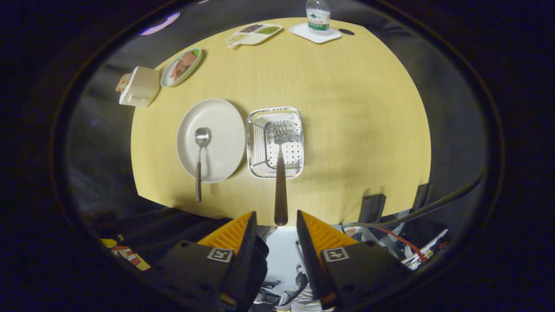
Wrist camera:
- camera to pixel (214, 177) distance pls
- 30.8 cm, roughly.
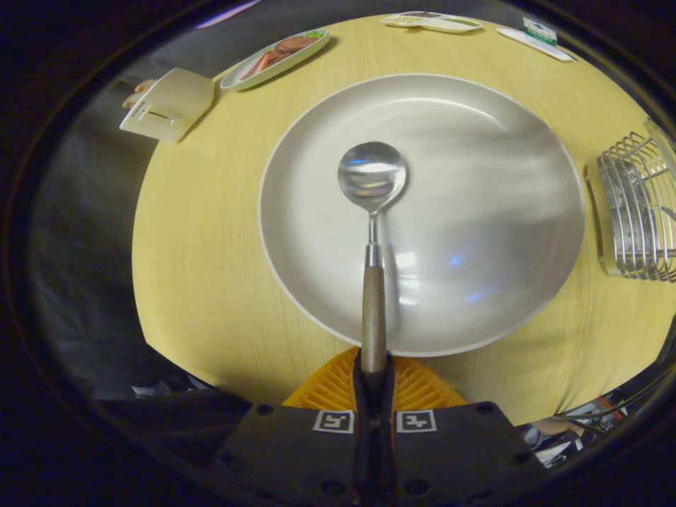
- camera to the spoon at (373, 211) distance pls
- 14.4 cm, roughly.
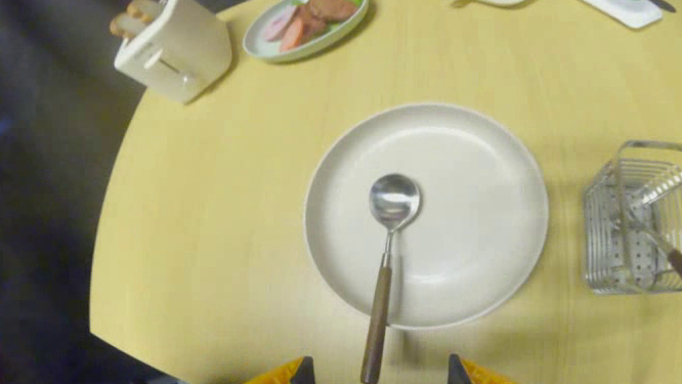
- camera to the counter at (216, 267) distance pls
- 36.4 cm, roughly.
